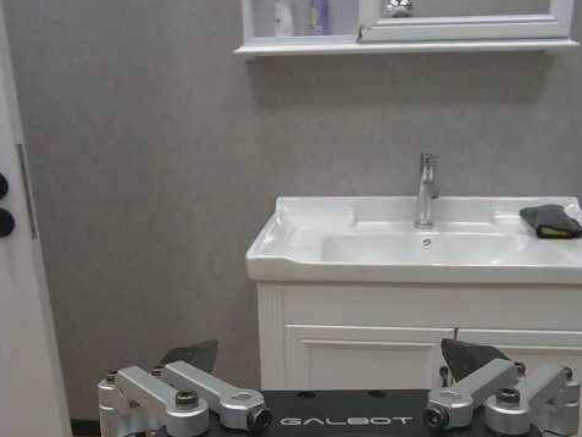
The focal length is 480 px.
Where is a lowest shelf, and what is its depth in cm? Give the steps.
Location: (328, 46)
Edge pixels: (239, 48), (575, 41)
Size in pixels = sqrt((575 - 239)**2 + (48 - 41)**2) = 336 px
Physical size ~ 76.5 cm
Depth = focal length * physical size / size in pixels = 480 * 76.5 / 336 = 109.3 cm
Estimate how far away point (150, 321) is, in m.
1.473
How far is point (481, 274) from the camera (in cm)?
87.7
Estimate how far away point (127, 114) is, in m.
1.312
